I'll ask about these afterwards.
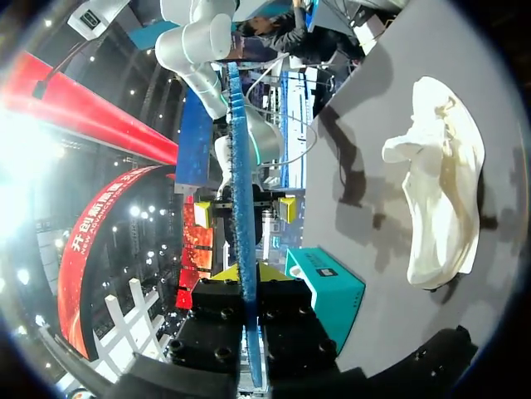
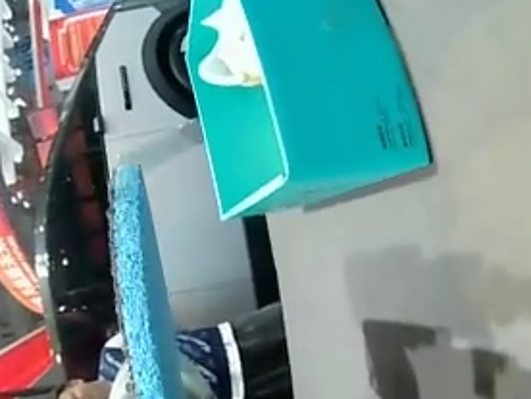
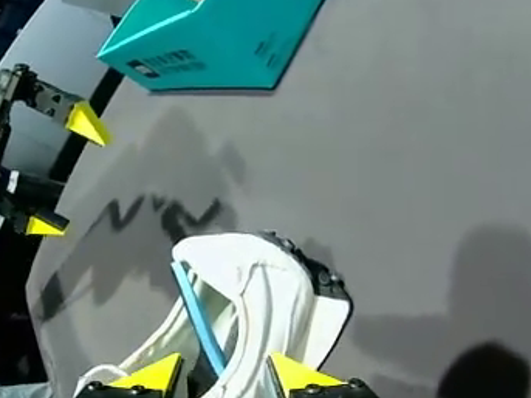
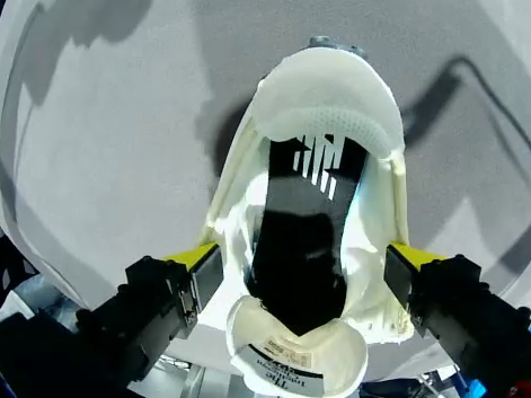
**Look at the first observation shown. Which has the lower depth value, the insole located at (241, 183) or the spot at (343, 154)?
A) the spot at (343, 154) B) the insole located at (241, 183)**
B

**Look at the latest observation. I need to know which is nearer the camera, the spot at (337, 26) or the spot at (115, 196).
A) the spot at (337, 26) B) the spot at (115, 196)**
A

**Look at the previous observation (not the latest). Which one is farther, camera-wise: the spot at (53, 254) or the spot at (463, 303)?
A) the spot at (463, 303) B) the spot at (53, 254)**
B

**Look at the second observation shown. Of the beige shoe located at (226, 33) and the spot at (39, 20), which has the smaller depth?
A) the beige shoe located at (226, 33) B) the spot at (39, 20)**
A

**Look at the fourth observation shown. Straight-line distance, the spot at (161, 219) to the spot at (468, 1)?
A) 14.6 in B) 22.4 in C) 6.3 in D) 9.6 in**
A

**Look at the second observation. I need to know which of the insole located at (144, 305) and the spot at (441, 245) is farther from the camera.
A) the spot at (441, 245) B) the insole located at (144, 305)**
A

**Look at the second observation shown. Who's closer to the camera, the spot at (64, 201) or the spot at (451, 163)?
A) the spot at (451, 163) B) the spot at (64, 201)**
A

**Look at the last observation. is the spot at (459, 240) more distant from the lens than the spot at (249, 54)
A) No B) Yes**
B

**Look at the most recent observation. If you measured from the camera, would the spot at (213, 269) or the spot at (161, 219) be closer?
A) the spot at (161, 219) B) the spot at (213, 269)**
B

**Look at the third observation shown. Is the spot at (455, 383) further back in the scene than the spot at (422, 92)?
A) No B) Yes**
A

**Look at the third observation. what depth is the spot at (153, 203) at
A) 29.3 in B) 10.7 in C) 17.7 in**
C

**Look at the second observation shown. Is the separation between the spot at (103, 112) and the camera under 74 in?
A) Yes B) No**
B

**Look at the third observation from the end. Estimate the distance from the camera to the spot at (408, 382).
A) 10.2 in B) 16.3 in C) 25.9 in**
B

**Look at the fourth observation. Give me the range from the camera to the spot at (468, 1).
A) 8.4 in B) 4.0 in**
B

